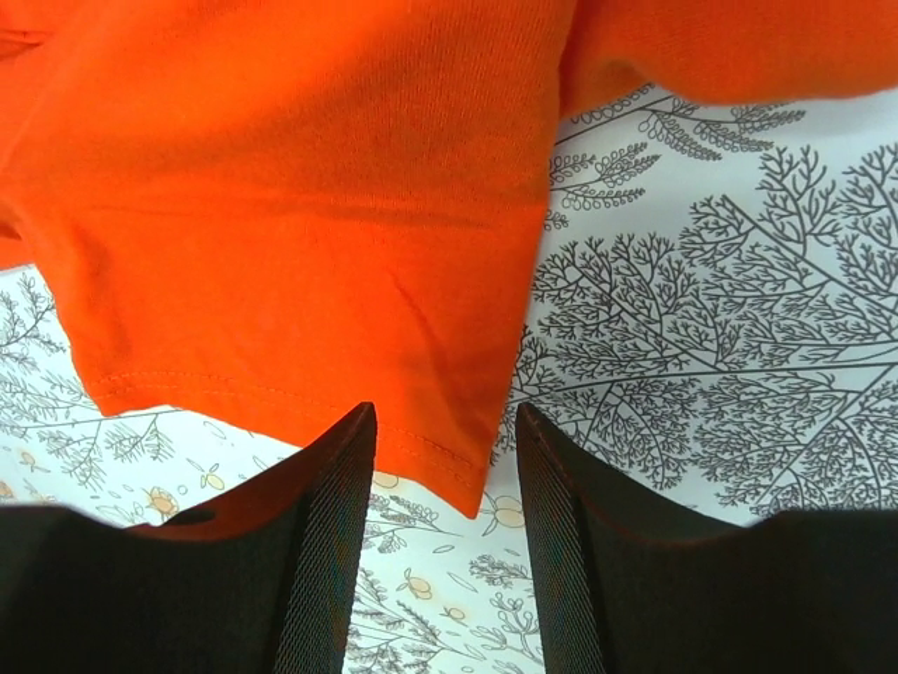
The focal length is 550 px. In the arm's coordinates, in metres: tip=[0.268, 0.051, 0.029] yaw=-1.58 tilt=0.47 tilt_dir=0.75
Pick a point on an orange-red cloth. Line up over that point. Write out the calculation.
Orange-red cloth: pixel (272, 202)
Spot straight below the gripper: (463, 382)
Error right in the image ≈ -0.050 m
Error up in the image ≈ 0.052 m
Image right, in the arm's axes = (cos(yaw), sin(yaw)) = (cos(-1.58), sin(-1.58)) = (-0.009, -1.000)
Image up, in the arm's axes = (-sin(yaw), cos(yaw)) = (1.000, -0.009)
Move = error right * image right + error up * image up = -0.050 * (-0.009, -1.000) + 0.052 * (1.000, -0.009) = (0.052, 0.050) m
Goal = tip + move = (0.268, 0.051) + (0.052, 0.050) = (0.320, 0.101) m
Length of the move = sqrt(0.052^2 + 0.050^2) = 0.072 m
Lined up before the move (within 0.02 m)? 0.072 >= 0.02, so no
